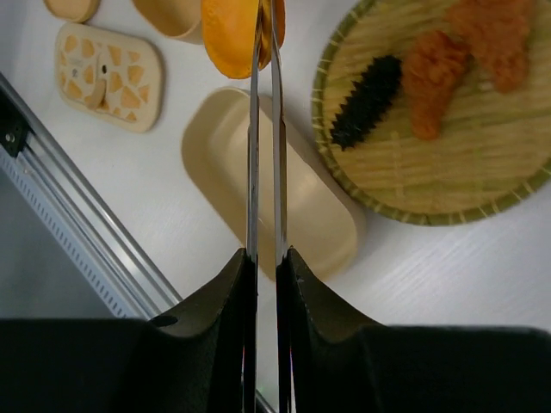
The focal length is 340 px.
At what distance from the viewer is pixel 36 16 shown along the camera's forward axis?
0.439m

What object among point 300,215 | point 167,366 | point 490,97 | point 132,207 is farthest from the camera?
point 132,207

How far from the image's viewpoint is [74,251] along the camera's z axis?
517mm

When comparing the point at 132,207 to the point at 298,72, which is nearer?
the point at 298,72

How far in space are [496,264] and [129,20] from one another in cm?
43.0

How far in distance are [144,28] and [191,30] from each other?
0.376 feet

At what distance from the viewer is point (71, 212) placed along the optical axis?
0.500 metres

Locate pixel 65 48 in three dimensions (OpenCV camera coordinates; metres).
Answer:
(-0.262, -0.201, 0.417)

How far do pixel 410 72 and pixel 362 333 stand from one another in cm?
22.4

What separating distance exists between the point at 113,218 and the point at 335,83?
1.152ft

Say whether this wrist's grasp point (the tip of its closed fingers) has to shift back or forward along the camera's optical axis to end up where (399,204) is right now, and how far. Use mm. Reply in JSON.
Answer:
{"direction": "forward", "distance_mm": 111}

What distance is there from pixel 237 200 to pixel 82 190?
0.894 feet

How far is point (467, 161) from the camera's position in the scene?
238mm

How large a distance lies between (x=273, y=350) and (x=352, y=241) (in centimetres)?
19.1

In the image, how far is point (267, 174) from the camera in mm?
327

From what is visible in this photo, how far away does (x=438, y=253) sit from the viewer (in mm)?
272

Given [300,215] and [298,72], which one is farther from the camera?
[300,215]

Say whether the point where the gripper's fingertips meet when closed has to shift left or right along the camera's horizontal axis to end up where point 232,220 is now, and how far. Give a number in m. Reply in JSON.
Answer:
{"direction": "left", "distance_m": 0.037}

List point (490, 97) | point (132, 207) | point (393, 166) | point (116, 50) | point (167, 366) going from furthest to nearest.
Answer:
point (132, 207) > point (116, 50) > point (393, 166) > point (490, 97) > point (167, 366)

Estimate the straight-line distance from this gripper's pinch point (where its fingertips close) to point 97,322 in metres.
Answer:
0.116

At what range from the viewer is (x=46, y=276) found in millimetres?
574

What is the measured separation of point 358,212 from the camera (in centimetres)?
27.1

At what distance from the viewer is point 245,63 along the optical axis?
0.628 ft

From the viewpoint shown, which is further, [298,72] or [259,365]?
[259,365]

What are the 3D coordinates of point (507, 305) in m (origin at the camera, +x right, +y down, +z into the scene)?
(0.179, 0.074, 0.257)

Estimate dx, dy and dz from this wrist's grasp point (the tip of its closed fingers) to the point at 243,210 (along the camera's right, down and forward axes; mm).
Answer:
(-29, -19, 192)

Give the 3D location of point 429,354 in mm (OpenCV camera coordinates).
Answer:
(15, 14, 32)
